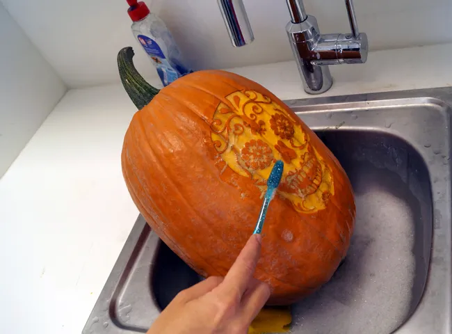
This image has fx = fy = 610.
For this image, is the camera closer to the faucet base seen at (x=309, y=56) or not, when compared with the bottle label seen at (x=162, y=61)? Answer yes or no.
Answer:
Yes
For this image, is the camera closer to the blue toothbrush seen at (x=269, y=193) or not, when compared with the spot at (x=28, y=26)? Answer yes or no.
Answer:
Yes
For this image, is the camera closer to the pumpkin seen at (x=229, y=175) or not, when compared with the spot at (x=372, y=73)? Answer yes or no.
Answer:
Yes
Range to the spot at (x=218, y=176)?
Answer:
Roughly 0.737 meters
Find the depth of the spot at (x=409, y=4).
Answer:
Roughly 0.927 meters
